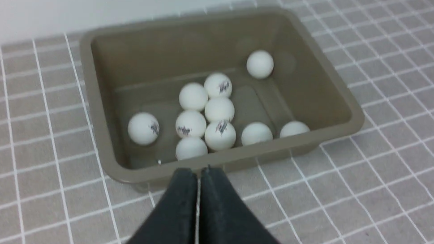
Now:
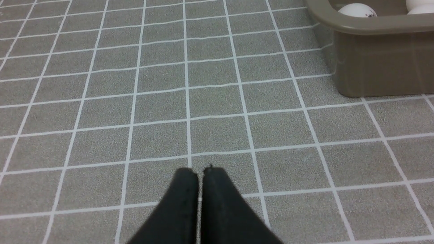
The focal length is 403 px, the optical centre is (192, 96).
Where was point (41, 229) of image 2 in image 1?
out of view
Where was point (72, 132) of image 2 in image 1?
out of view
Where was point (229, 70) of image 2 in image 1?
[53, 176]
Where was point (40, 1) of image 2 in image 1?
out of view
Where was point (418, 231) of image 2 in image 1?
out of view
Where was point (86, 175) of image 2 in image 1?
out of view
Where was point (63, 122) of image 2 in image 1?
out of view
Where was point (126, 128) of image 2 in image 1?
out of view
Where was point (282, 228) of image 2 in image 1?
out of view
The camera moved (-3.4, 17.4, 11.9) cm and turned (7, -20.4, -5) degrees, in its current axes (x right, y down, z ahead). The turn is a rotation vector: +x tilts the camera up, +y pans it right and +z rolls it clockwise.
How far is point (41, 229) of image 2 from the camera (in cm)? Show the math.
In image 1: out of view, so can't triangulate
Depth by eye ≈ 27.0 cm
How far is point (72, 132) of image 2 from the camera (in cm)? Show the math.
In image 1: out of view, so can't triangulate
Depth by eye ≈ 33.4 cm
